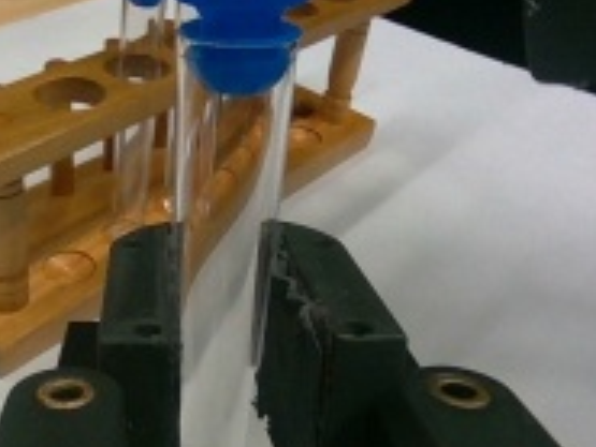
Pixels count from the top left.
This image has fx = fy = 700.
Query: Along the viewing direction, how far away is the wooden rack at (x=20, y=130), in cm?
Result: Looking through the camera, the wooden rack at (x=20, y=130) is about 19 cm away.
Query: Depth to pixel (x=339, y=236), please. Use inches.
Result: Looking through the camera, pixel (x=339, y=236) is about 13 in away.
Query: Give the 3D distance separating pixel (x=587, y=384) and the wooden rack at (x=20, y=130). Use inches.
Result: The distance separating pixel (x=587, y=384) and the wooden rack at (x=20, y=130) is roughly 9 in.
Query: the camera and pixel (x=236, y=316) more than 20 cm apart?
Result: no
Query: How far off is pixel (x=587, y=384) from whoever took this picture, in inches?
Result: Pixel (x=587, y=384) has a depth from the camera of 11 in.
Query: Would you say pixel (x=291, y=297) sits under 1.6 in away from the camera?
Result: no
